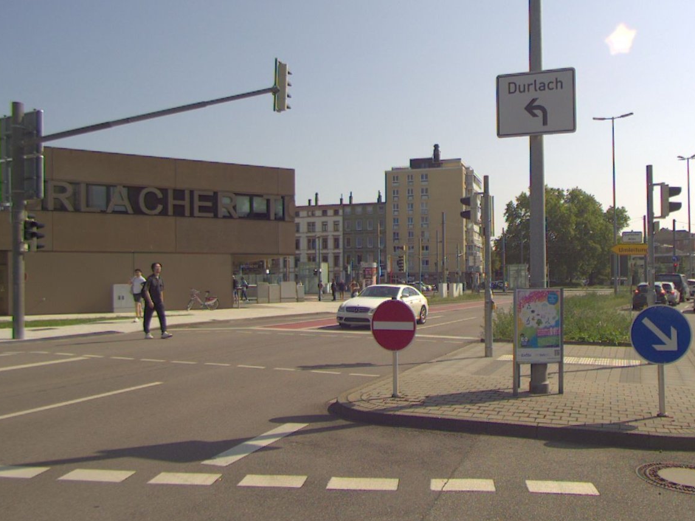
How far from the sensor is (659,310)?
5833 millimetres

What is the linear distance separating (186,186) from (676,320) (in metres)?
29.3

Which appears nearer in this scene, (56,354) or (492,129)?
(492,129)

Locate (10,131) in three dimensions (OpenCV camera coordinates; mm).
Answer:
(-9064, -3369, 17291)

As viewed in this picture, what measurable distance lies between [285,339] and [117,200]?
19.6 m

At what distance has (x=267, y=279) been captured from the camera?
140 ft

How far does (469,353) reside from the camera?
11.5 metres

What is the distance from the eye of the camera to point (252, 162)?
1321 inches

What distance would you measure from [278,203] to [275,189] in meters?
0.79

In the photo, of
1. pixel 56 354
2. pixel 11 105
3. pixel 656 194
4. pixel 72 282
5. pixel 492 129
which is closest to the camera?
pixel 492 129

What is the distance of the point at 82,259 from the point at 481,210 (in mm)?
23537

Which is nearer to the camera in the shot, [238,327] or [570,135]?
[570,135]

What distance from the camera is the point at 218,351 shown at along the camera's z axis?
12060 millimetres

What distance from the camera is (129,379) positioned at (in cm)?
889

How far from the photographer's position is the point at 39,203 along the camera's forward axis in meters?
29.3

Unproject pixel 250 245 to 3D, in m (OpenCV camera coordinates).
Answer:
(-5.18, -0.80, 33.31)

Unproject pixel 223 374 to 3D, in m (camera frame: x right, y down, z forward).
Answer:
(-1.86, 1.66, 9.29)

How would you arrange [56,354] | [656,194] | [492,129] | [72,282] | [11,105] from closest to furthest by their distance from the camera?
[492,129]
[656,194]
[56,354]
[11,105]
[72,282]

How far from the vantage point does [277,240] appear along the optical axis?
33950mm

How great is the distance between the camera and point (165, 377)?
893 cm

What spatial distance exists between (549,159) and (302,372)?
15.7ft

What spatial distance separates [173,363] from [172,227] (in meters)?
22.3

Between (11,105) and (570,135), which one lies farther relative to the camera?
(11,105)
